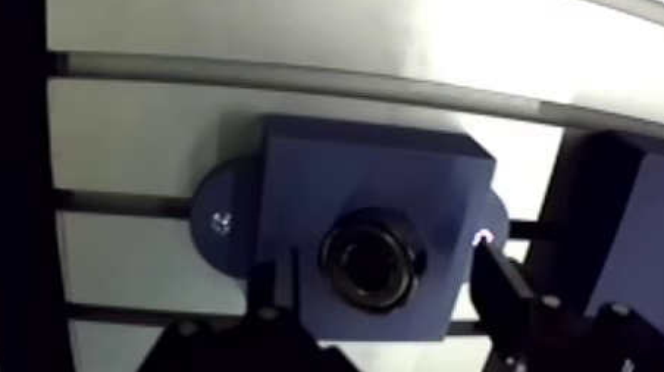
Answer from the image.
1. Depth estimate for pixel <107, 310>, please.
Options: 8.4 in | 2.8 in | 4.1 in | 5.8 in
8.4 in
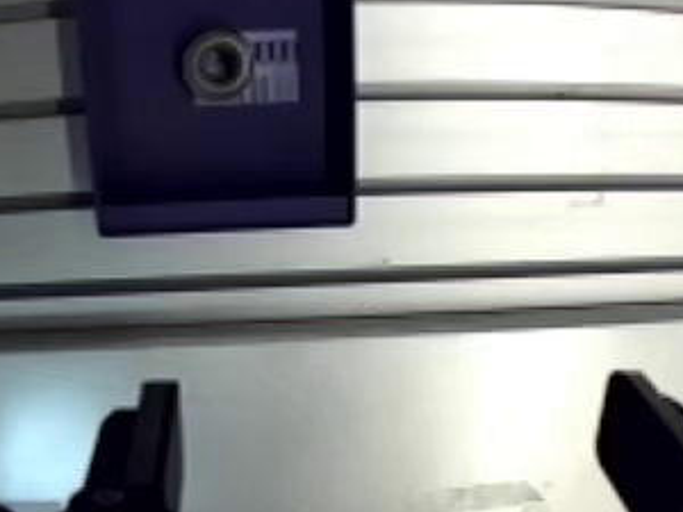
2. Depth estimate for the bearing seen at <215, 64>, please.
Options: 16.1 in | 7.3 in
16.1 in
